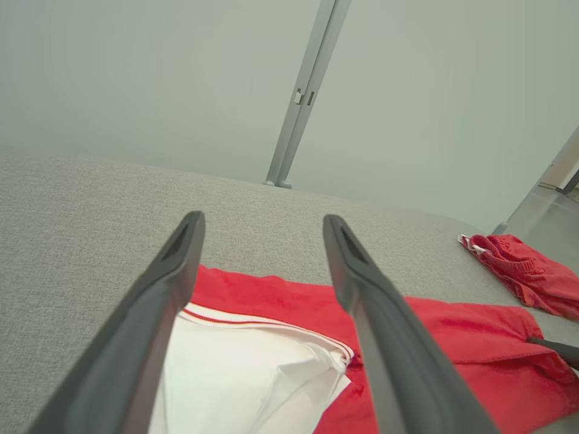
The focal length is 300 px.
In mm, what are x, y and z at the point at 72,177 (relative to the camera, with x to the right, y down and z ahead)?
(-269, -49, 333)

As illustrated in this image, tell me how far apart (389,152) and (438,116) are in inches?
6.38

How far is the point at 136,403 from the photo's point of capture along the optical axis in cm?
5.4

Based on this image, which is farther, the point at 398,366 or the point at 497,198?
the point at 497,198

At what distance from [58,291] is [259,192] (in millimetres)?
298

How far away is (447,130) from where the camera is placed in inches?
35.53

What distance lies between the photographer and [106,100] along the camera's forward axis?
0.593 m

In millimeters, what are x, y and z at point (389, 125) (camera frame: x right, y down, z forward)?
(274, -254, 842)

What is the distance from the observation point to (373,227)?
1.583 ft

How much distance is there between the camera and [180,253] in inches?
3.16

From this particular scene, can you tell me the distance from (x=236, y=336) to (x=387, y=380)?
0.173 meters

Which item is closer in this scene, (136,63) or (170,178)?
(170,178)

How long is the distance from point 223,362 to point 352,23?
2.440 ft

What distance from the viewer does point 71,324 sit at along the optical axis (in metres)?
0.193

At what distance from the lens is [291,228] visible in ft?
1.280

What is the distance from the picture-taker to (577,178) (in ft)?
12.070

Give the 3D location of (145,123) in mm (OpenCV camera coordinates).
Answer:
(-332, -217, 642)

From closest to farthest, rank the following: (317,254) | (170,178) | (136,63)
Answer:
(317,254) < (170,178) < (136,63)

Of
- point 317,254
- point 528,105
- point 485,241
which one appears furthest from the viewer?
point 528,105

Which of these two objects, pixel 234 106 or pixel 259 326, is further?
pixel 234 106

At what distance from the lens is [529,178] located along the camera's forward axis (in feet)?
3.619

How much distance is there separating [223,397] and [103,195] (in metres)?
0.259

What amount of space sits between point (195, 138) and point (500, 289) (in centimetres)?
65.0
